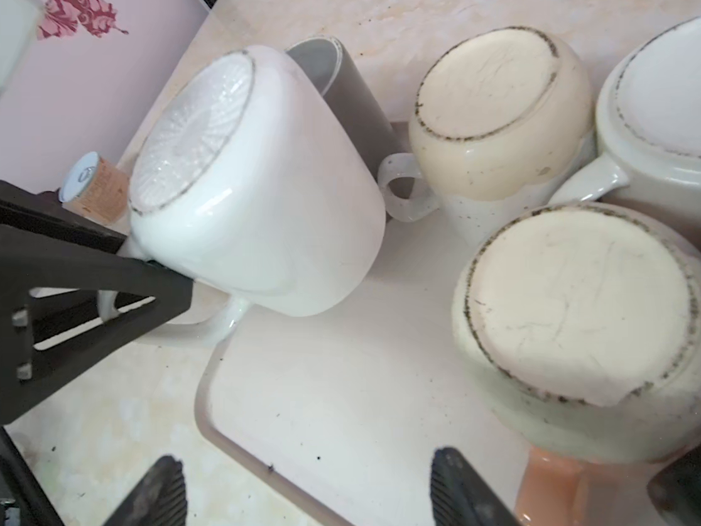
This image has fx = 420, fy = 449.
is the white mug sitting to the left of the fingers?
Yes

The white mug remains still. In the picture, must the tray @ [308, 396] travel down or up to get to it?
up

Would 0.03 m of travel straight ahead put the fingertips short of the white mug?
Yes

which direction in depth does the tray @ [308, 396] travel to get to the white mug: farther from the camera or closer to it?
closer

